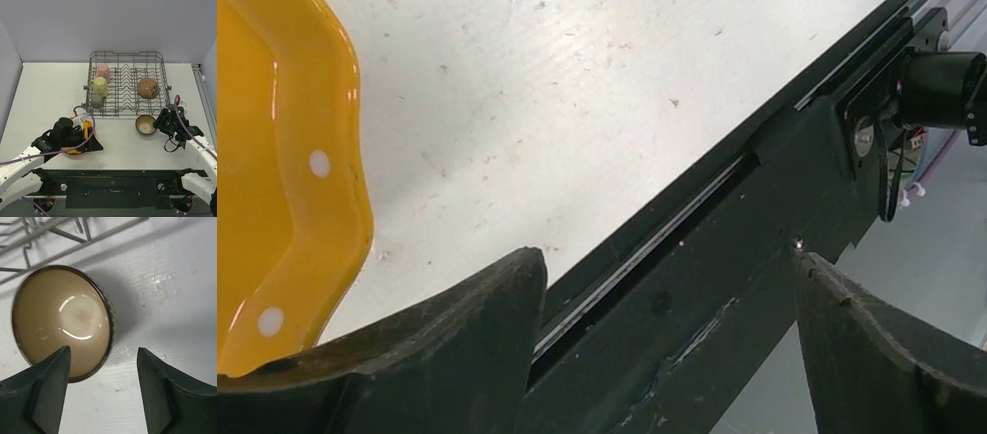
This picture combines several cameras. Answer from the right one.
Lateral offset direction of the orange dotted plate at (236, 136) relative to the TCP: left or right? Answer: Left, that's it.
